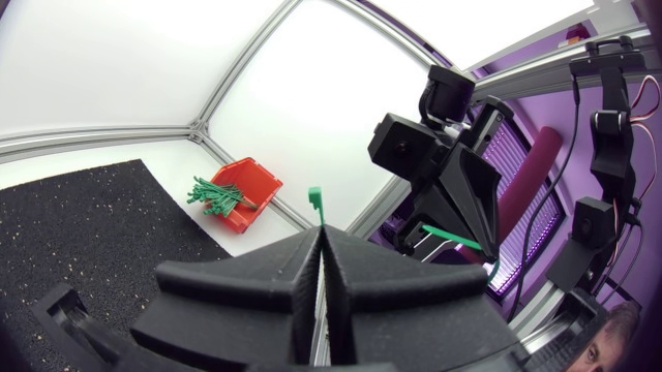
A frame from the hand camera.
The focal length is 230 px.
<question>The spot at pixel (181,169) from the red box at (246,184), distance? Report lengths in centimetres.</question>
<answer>Approximately 21.7 cm</answer>
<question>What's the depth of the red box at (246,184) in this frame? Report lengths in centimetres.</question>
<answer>Approximately 73.1 cm</answer>
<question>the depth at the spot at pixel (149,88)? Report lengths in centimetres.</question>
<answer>Approximately 49.3 cm</answer>
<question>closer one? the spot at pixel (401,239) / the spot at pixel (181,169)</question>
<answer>The spot at pixel (401,239)</answer>
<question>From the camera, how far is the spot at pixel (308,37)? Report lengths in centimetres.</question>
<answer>Approximately 75.6 cm</answer>
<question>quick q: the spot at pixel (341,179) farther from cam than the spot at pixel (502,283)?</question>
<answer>No</answer>
